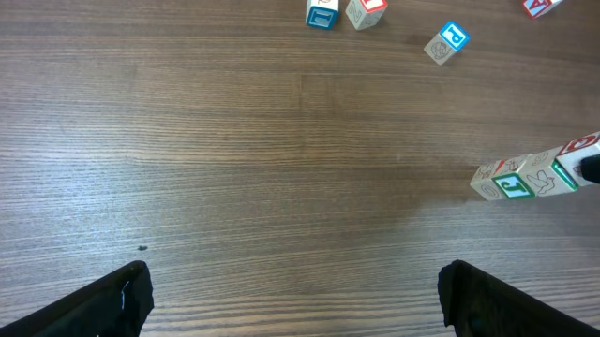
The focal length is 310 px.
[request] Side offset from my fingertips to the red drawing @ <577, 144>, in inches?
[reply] 8.8 in right
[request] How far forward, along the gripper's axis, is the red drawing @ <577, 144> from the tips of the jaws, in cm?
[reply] 15.7 cm
